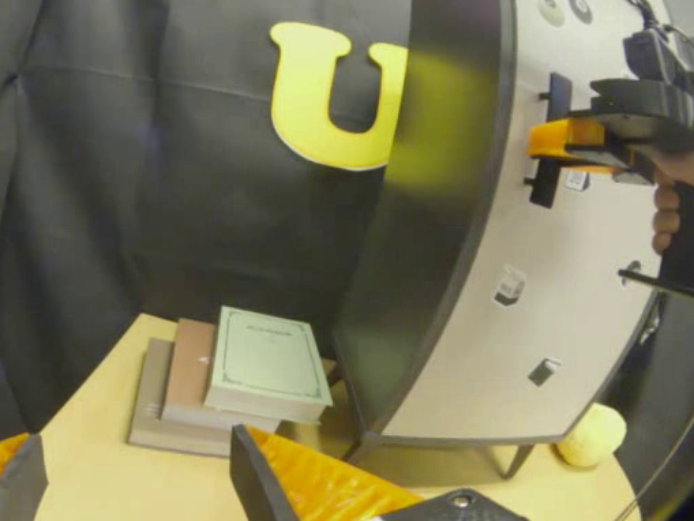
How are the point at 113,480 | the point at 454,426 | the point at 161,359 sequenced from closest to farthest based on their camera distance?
the point at 113,480
the point at 454,426
the point at 161,359

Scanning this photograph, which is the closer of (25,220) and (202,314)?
(25,220)

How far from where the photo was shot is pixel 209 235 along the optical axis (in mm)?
839

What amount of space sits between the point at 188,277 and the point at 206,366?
0.974 feet

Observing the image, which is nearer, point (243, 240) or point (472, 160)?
point (472, 160)

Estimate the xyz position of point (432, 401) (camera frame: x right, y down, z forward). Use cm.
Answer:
(12.3, 19.1, 51.6)

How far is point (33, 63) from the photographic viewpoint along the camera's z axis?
2.017 ft

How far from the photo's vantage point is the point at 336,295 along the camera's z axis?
0.95 metres

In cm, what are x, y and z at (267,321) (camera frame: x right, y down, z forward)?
(-13.9, 12.4, 77.7)

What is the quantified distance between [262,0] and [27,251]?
798 mm

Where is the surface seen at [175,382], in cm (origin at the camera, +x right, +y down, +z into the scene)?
(-22.9, 20.3, 56.6)

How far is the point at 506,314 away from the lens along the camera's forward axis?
486 mm

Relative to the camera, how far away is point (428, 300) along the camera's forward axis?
498 millimetres

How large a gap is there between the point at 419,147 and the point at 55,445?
2.233 feet

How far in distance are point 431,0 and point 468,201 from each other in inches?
15.42

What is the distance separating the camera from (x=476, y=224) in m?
0.45

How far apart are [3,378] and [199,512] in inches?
28.23

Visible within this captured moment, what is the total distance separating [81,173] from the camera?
727 millimetres

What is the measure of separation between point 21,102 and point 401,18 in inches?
33.91

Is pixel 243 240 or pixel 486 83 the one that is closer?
pixel 486 83

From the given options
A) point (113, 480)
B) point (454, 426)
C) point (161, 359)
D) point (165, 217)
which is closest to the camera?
point (113, 480)

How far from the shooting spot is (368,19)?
0.83 metres

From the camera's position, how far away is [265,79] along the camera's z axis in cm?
79.5
